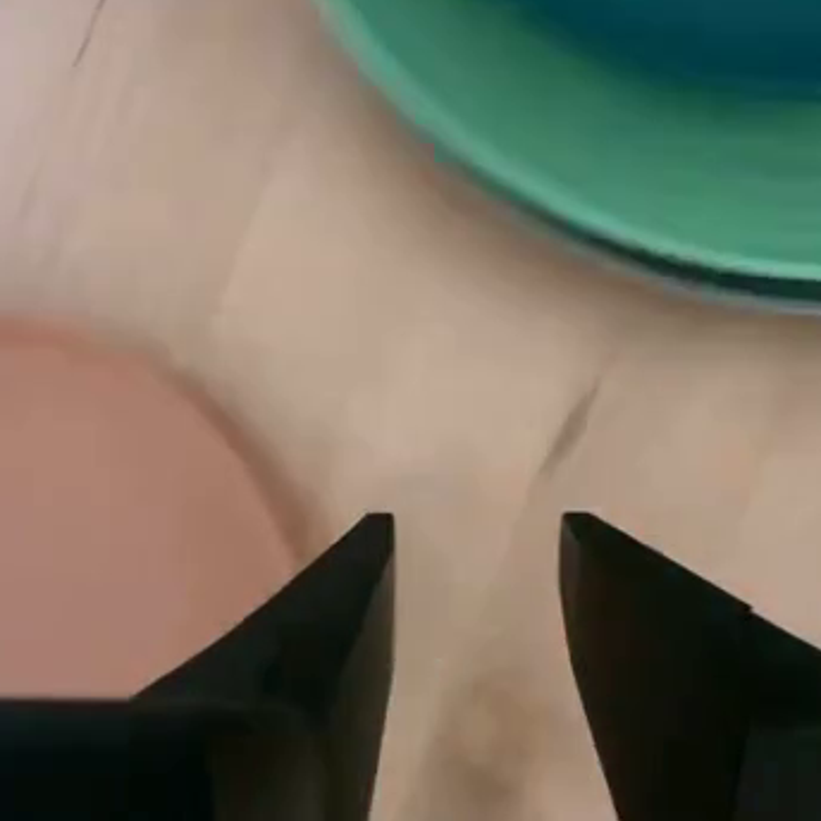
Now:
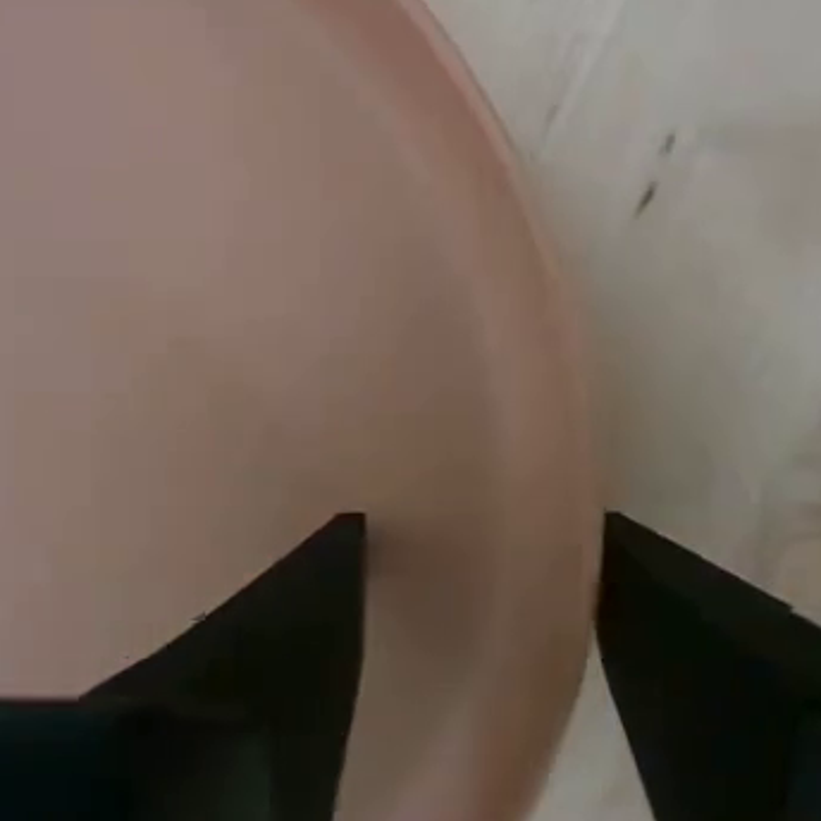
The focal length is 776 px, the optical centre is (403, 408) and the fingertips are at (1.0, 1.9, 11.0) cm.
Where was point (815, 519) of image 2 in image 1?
[476, 692]
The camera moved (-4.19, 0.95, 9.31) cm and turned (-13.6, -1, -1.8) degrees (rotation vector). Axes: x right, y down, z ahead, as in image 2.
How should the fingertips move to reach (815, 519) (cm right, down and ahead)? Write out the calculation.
In image 1: (476, 692)
Lens distortion: small
Corrected for the turn = (476, 692) rotated by (13.6, 1, 1.8) degrees = (480, 499)
Shift in x = 480 − 815 = -335 px
Pixels from centre = 480 − 403 = 77 px
Depth = (focal length × move right − pixels from centre × move ahead) / shift = (776 × (-4.19) − 77 × 9.31) / (-335) = (-3251.44 − 716.87) / (-335) = -3968.31 / (-335) = 11.8 cm
Right of the camera = (x − centre x) × depth / focal length = (815 − 403) × 11.8 / 776 = 6.3 cm
Down from the camera = (y − centre y) × depth / focal length = (519 − 408) × 11.8 / 776 = 1.7 cm
Offset = (right, down, depth) − fingertips = (6.3, 1.7, 11.8) − (1.0, 1.9, 11.0) = (5.3, -0.2, 0.8) cm
If I closed now, would that point be between the fingertips? no
